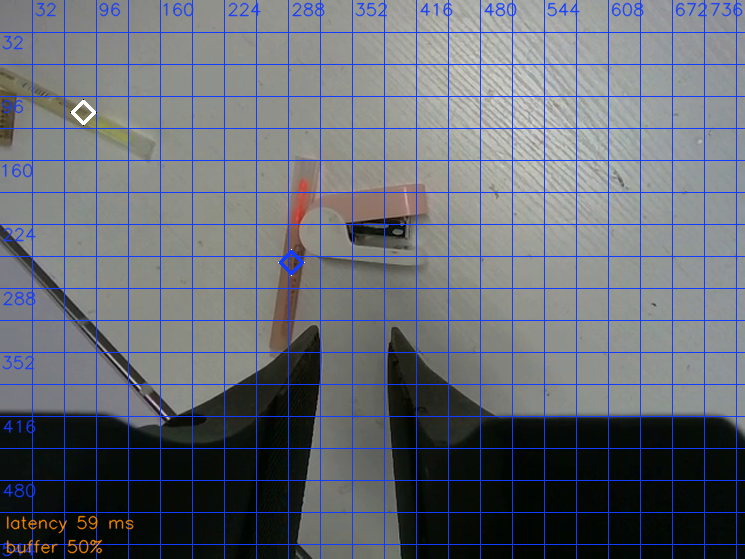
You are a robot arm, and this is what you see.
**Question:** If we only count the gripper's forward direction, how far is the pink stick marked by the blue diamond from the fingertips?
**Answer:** around 0.095 m

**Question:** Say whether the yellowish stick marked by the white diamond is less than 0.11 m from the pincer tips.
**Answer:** no

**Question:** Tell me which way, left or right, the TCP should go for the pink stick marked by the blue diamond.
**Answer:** left

